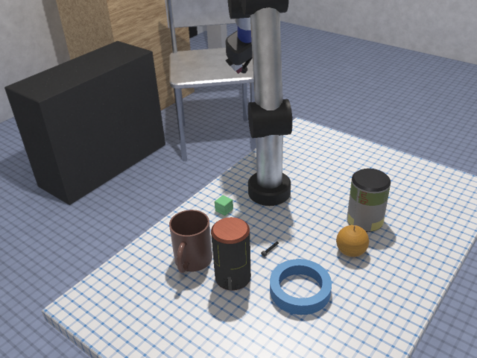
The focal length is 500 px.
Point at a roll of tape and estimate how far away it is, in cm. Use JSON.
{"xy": [299, 303], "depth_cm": 84.0}
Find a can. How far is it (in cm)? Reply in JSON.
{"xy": [368, 199], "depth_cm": 95.7}
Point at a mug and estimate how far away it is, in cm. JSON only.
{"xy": [191, 245], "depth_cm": 89.8}
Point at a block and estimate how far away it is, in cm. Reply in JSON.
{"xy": [223, 205], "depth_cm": 104.8}
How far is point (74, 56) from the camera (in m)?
3.010
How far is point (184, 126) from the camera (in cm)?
301.9
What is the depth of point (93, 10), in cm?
268.2
